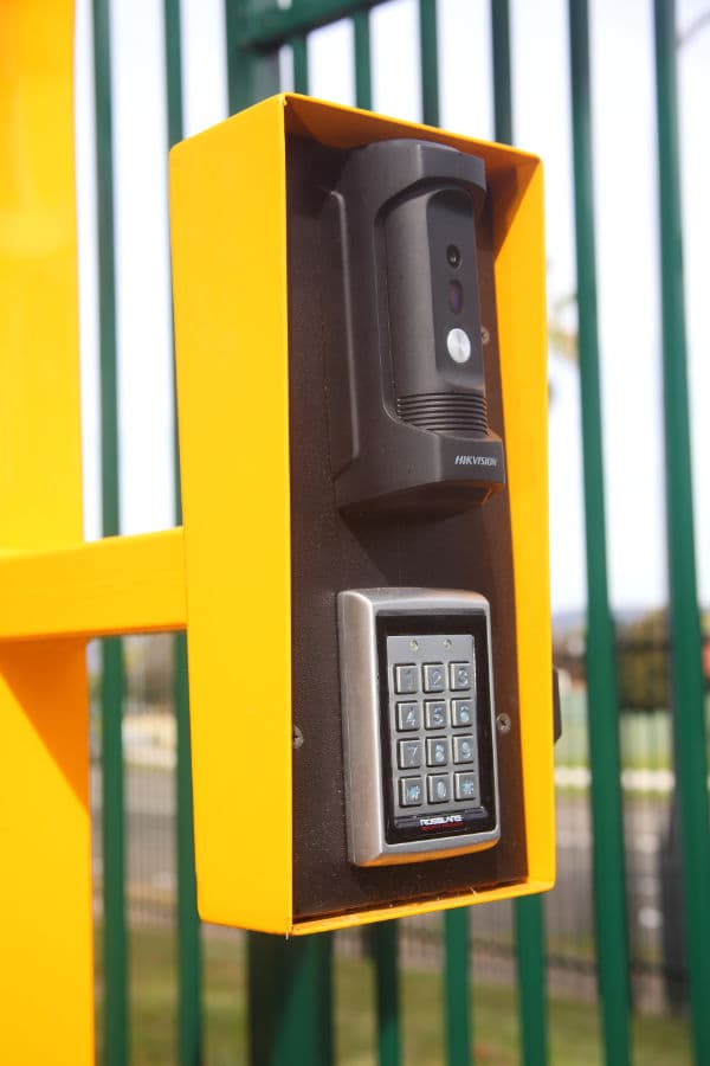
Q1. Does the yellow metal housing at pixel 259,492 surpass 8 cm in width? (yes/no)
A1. yes

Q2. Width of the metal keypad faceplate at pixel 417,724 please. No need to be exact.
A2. 7 cm

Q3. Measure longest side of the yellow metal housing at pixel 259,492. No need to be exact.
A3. 36 cm

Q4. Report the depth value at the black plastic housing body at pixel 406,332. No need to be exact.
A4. 90 cm

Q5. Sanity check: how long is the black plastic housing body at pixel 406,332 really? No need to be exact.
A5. 16 cm

